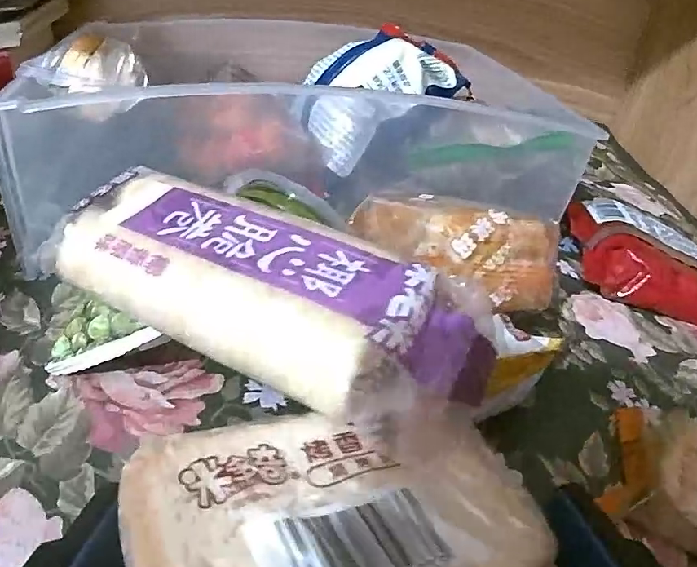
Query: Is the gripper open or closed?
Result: The gripper is open, with its dark jaws spread wide apart.
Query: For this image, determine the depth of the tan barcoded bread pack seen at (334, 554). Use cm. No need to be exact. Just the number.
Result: 7
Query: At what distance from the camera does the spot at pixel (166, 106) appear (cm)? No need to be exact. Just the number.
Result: 15
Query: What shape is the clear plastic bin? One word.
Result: Rectangular
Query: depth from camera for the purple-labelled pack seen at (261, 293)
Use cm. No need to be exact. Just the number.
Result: 10
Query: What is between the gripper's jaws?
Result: A tan pack with a barcode
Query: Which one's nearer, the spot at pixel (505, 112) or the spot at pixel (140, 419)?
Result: spot at pixel (140, 419)
